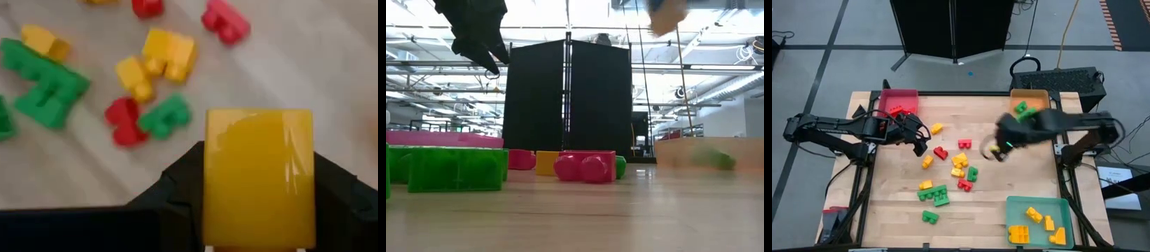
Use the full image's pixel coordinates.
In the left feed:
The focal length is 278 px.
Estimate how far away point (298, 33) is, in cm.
38.3
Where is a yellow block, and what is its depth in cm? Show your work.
Pixel: (258, 176)
Endpoints: (204, 178), (314, 178)
Apparent size = 314 - 204 = 110 px
Physical size: about 3.1 cm
Distance = focal length * physical size / apparent size = 278 * 3.1 / 110 = 7.8 cm
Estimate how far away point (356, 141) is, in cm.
36.7
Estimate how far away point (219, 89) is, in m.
0.386
